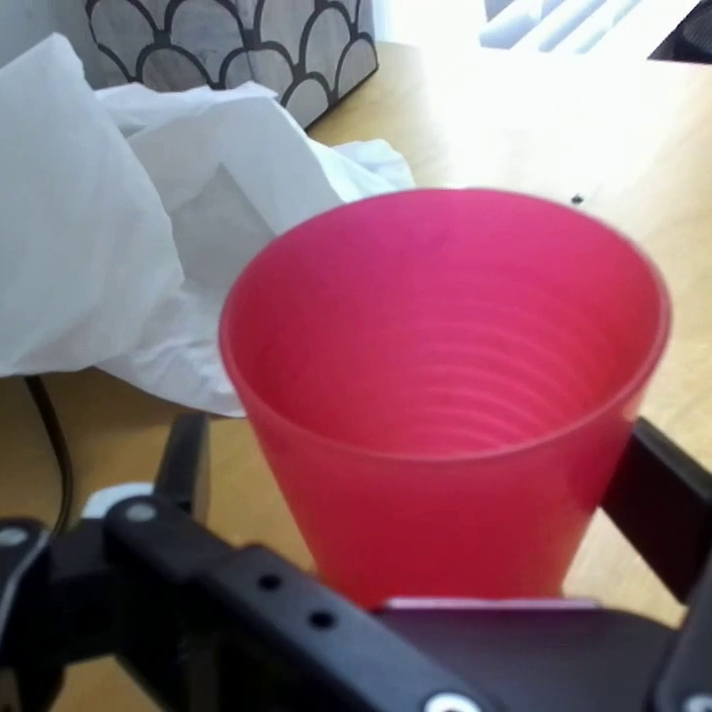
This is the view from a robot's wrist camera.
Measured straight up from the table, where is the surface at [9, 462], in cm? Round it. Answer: approx. 0 centimetres
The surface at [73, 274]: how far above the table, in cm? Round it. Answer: approx. 5 centimetres
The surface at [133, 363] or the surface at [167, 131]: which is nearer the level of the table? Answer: the surface at [133, 363]
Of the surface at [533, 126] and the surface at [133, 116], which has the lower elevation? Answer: the surface at [533, 126]
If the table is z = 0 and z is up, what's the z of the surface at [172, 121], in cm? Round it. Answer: approx. 7 centimetres
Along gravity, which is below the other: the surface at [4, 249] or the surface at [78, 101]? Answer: the surface at [4, 249]
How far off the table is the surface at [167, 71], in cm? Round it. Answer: approx. 4 centimetres
